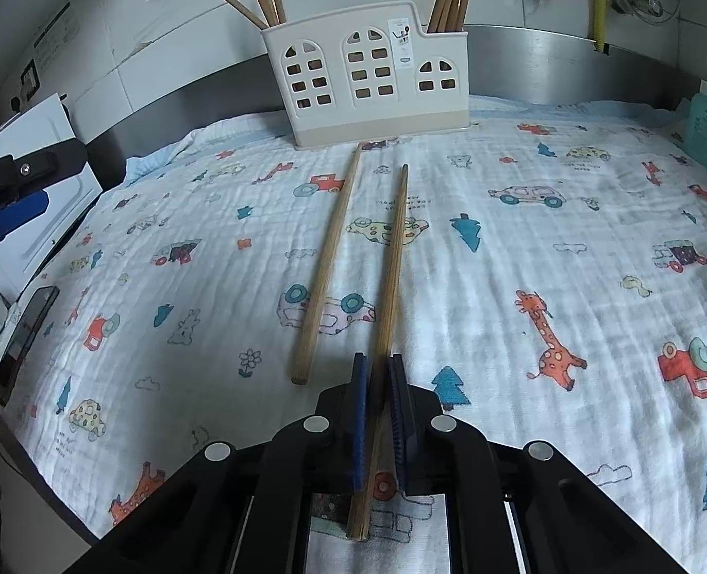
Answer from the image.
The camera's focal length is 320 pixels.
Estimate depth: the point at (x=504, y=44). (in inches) 11.4 inches.
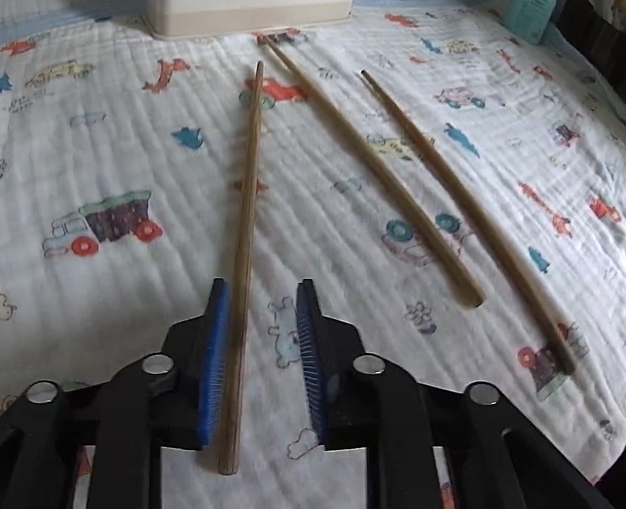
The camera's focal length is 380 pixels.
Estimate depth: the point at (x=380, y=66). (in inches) 10.9 inches.
